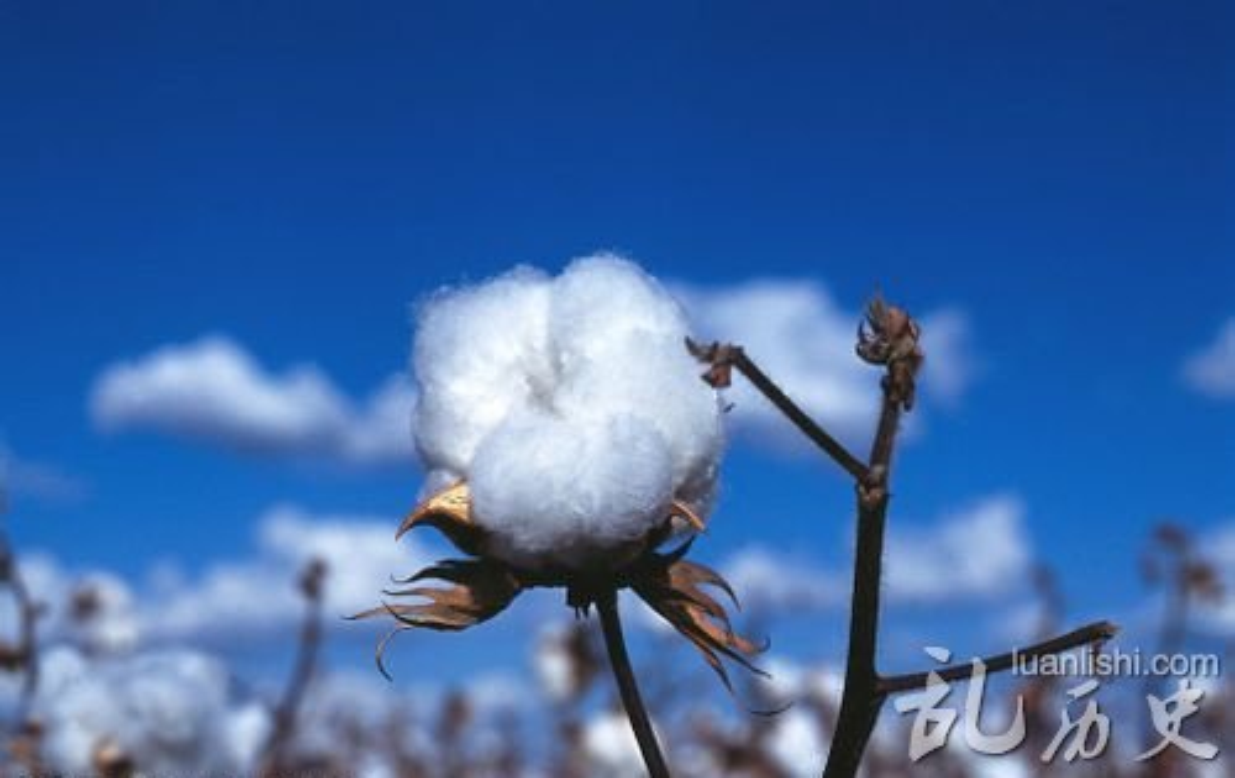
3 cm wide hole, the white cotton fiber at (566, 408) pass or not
No.
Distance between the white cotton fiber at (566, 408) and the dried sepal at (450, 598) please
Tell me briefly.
4.8 cm
